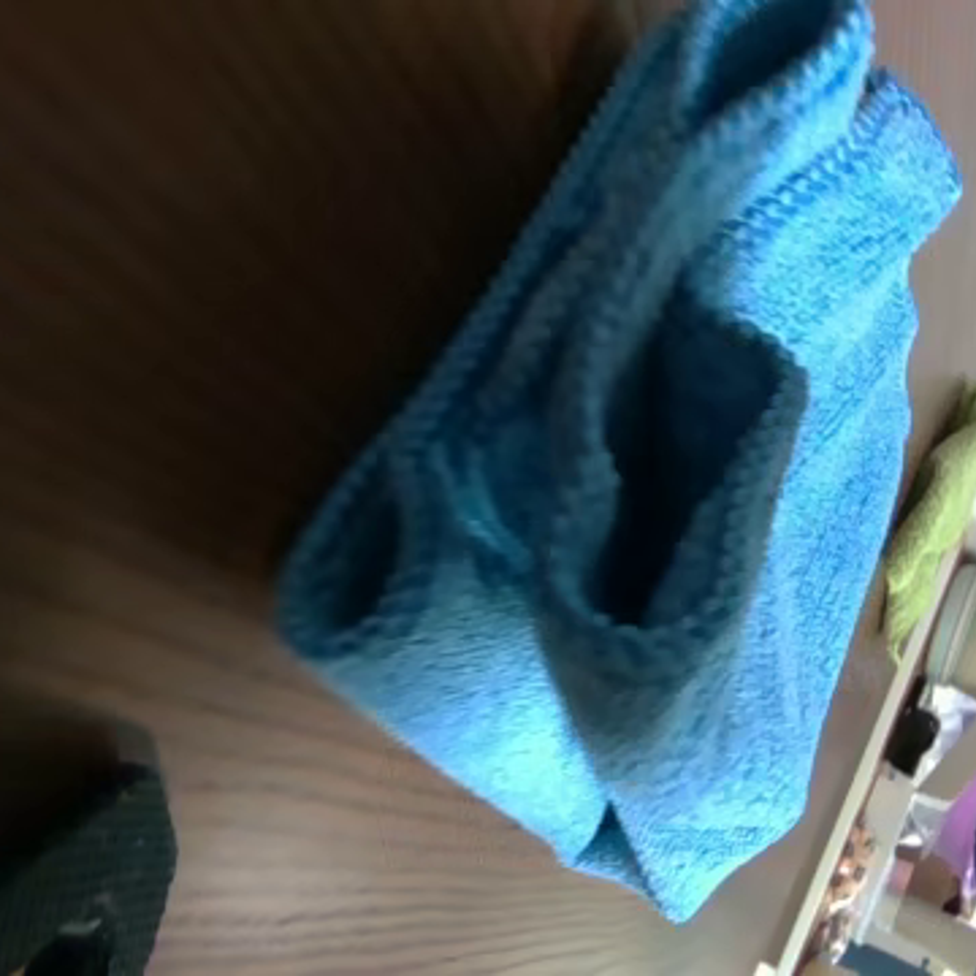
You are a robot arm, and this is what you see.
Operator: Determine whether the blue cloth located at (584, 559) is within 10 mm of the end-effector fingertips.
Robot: nope
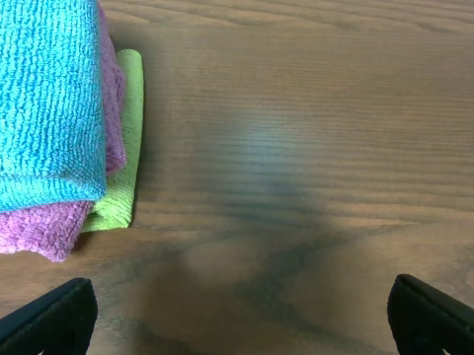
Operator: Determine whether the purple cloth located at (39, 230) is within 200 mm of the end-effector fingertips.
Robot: yep
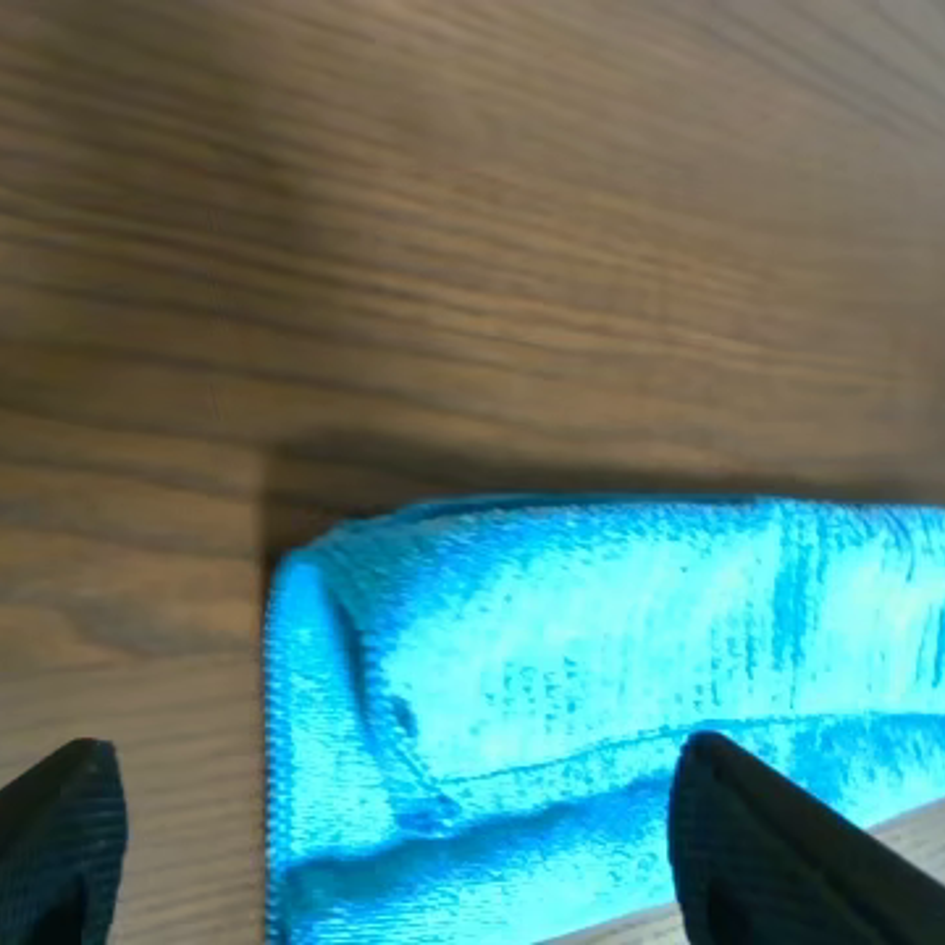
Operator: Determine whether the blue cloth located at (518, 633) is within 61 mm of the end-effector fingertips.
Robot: nope
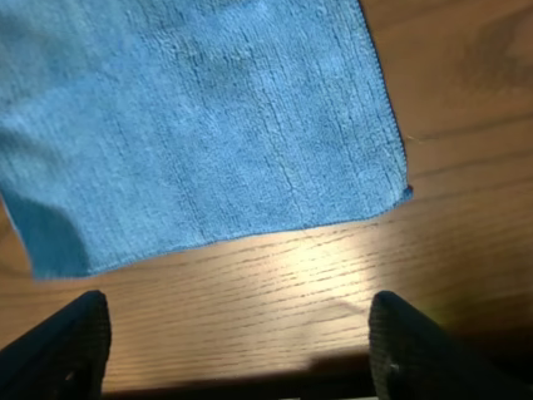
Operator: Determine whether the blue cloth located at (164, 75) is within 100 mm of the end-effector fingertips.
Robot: nope
